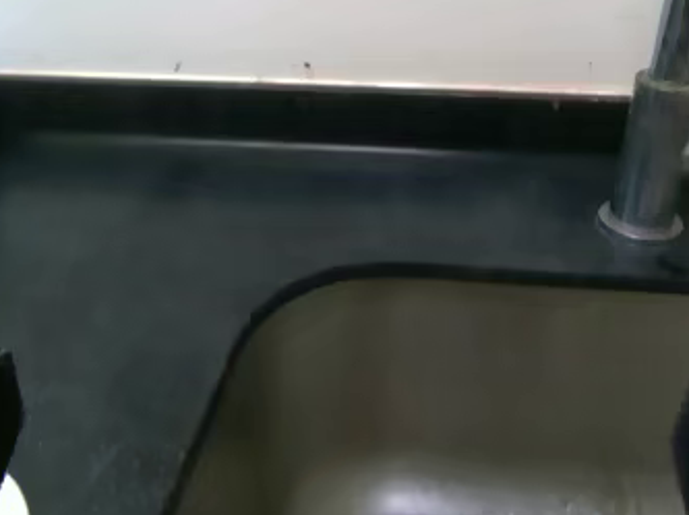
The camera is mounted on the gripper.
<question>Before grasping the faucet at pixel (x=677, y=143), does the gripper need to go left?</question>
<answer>No</answer>
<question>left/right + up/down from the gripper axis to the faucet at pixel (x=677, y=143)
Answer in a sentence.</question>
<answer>To line the gripper up with the faucet at pixel (x=677, y=143) in its own frame, it should move 17.8 centimetres right and 9.2 centimetres down.</answer>
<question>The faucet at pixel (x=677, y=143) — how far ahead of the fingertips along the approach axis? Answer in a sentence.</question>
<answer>The axial distance from the jaws to the faucet at pixel (x=677, y=143) is 26.8 centimetres.</answer>
